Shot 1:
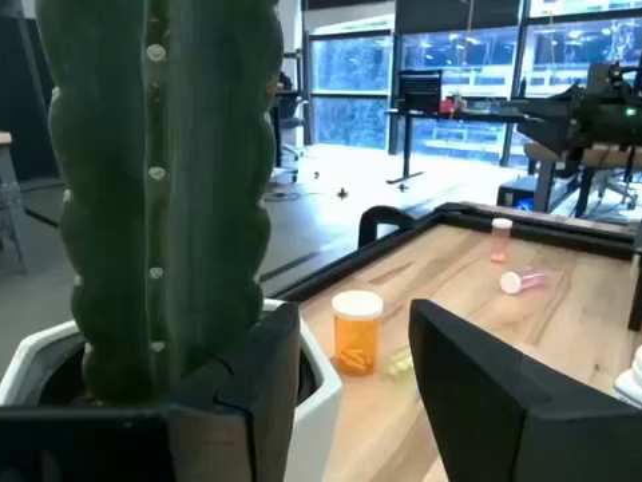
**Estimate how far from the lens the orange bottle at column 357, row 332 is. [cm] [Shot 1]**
37.7

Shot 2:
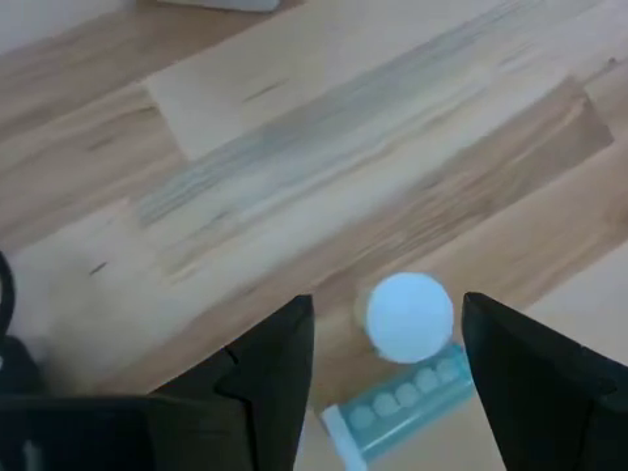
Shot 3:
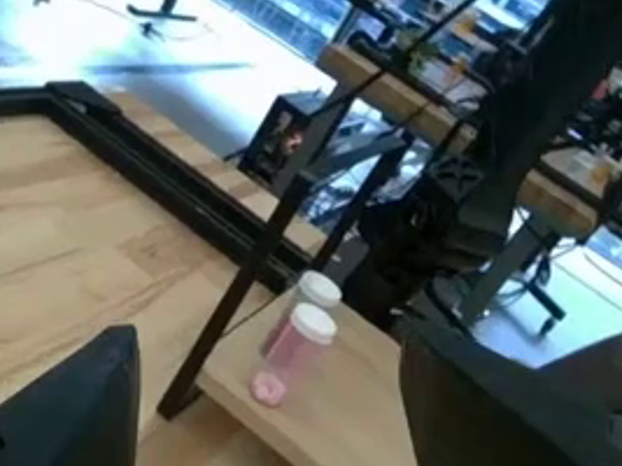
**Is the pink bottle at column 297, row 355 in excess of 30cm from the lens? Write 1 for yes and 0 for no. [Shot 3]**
1

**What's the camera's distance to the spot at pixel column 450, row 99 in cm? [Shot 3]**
211.7

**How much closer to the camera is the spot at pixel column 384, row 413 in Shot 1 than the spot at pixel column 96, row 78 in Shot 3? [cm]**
284.6

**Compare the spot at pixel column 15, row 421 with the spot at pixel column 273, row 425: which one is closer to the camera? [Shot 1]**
spot at pixel column 15, row 421

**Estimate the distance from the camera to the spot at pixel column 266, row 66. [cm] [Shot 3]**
432.2

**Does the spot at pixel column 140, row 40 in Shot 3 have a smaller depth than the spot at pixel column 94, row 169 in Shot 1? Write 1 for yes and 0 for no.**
0

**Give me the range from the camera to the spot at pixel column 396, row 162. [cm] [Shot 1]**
494.4

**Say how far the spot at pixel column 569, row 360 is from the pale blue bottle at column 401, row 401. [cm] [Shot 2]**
10.7

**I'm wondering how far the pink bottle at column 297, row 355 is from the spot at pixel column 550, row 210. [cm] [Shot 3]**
143.7

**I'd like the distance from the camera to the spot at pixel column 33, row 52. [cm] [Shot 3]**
310.3

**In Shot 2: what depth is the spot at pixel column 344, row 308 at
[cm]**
18.3

